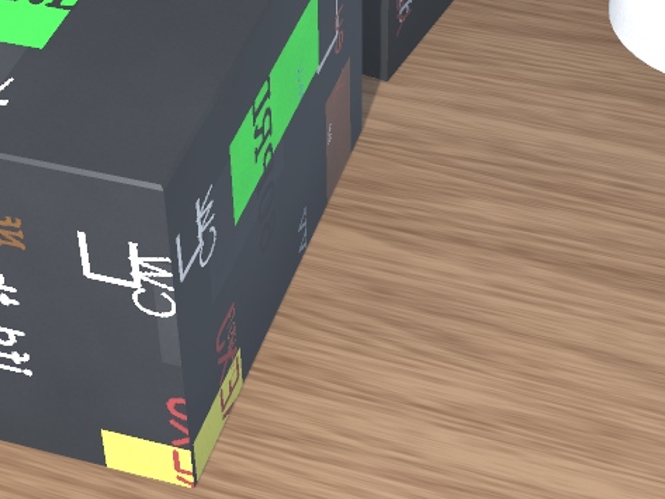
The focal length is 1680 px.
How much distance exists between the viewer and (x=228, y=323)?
0.389 m

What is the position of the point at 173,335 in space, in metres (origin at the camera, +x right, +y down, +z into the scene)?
(-0.033, 0.018, 0.354)

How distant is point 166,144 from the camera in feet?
1.100

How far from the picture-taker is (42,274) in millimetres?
354

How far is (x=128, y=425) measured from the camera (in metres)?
0.380

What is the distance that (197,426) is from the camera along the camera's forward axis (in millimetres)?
381

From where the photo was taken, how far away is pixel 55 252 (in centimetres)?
34.8

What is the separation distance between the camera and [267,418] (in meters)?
0.405

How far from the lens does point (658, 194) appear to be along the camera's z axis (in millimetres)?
462

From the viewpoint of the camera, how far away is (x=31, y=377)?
0.379 meters
